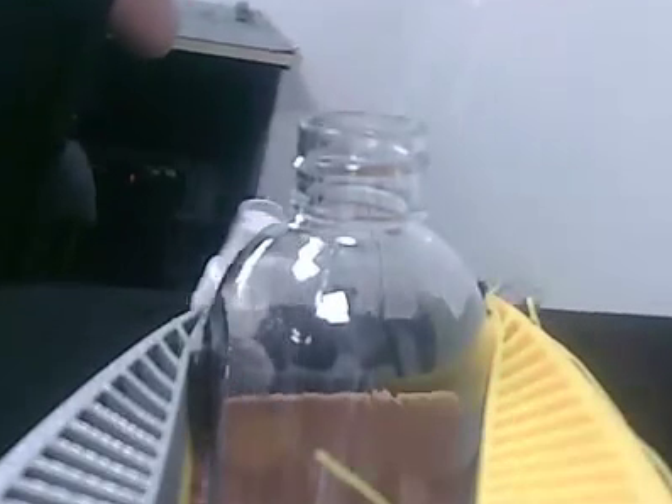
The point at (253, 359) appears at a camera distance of 109 millimeters.
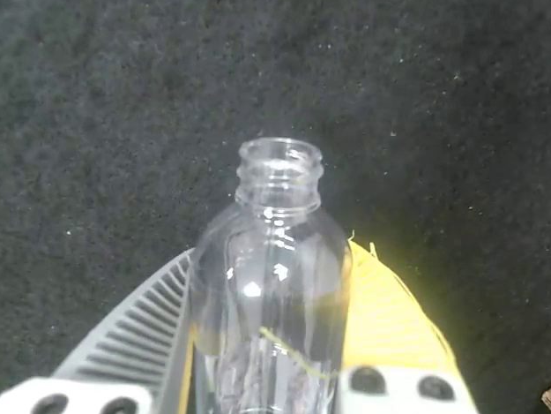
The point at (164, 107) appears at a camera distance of 124 millimeters.
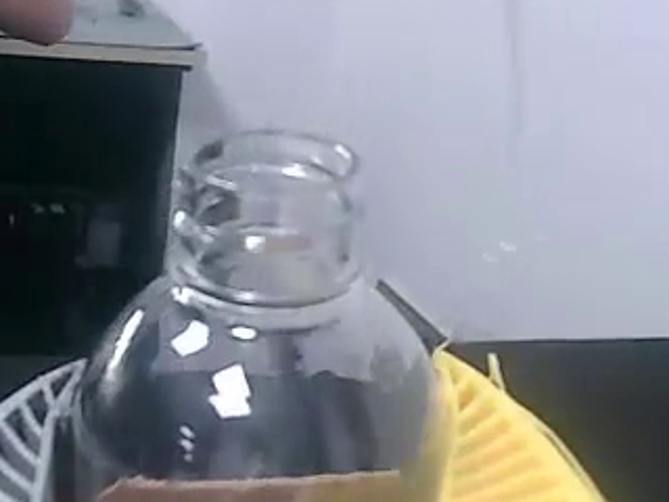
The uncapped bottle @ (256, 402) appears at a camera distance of 102 millimeters.
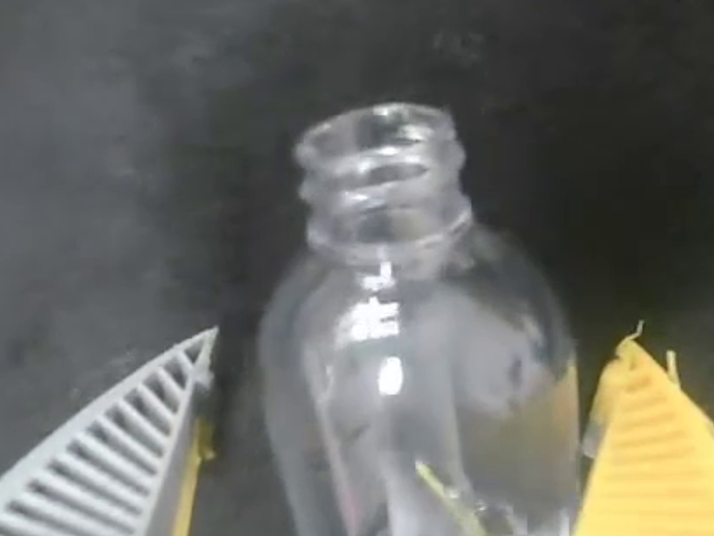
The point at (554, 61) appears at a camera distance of 113 millimeters.
